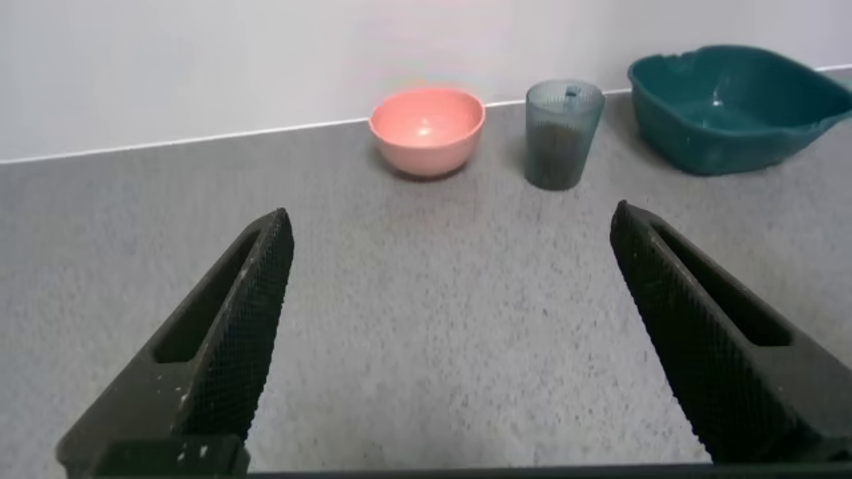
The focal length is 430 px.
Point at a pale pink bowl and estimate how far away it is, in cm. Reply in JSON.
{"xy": [427, 120], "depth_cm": 61.6}
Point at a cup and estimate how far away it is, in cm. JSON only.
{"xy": [563, 100], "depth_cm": 52.1}
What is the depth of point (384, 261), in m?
0.472
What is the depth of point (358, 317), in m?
0.423
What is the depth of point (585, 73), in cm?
67.5
